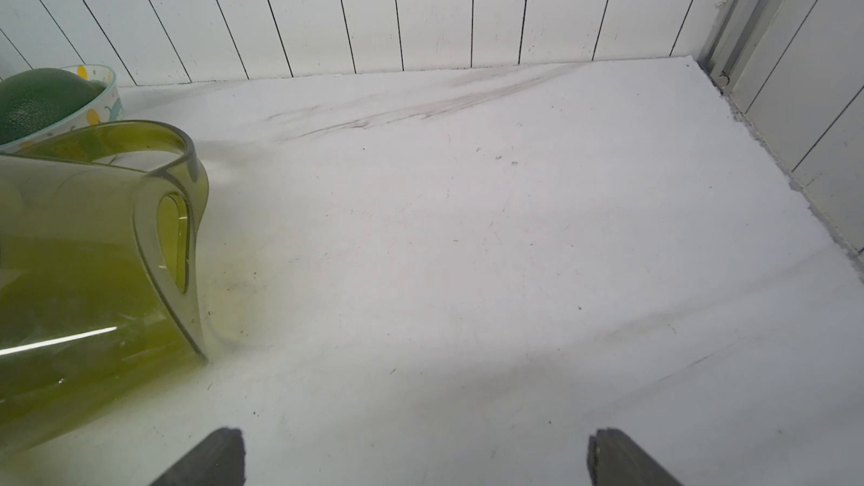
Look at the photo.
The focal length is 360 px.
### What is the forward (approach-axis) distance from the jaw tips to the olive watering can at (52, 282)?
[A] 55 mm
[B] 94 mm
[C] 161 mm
A

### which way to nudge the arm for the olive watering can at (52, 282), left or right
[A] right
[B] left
B

